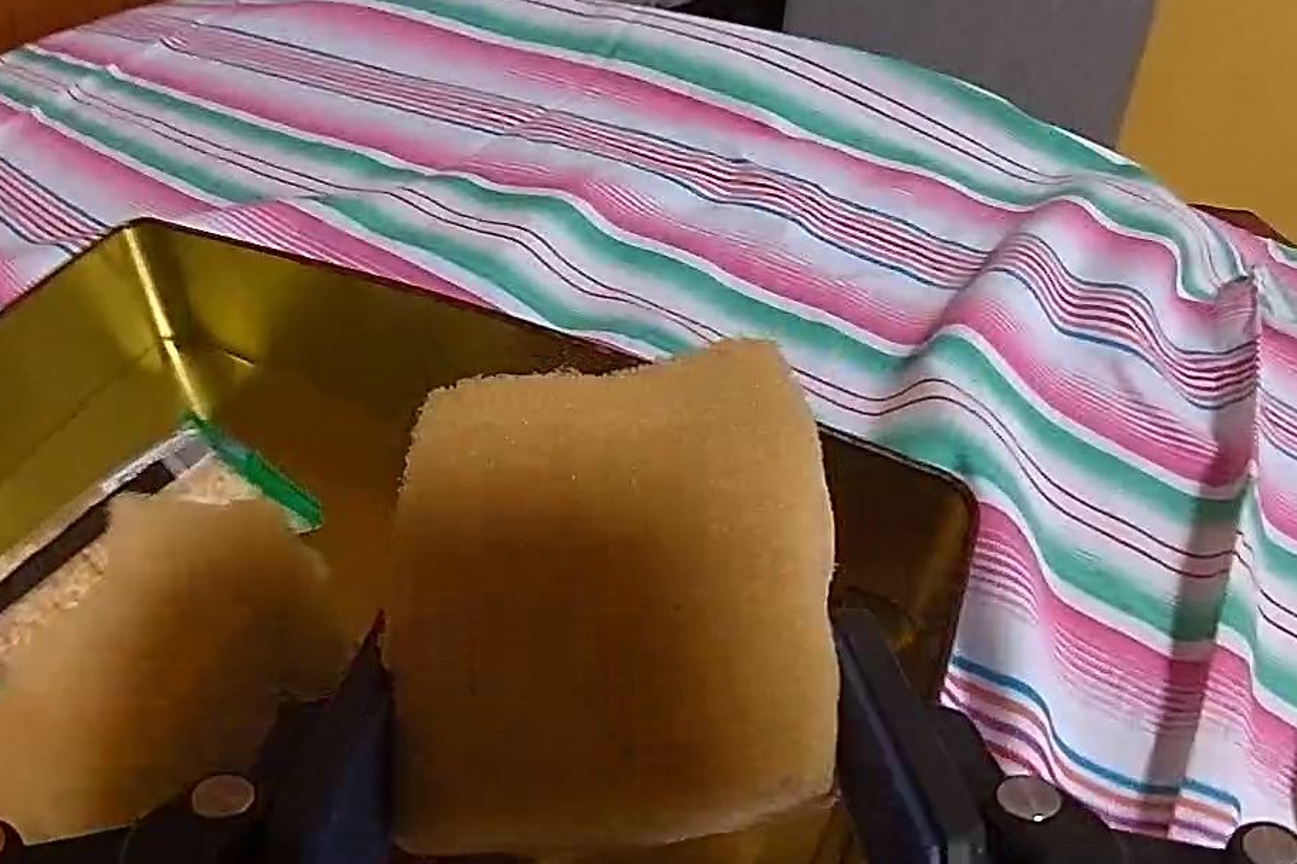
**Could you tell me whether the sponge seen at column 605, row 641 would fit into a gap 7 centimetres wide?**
yes

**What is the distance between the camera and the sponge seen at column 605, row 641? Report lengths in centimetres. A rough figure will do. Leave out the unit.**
9

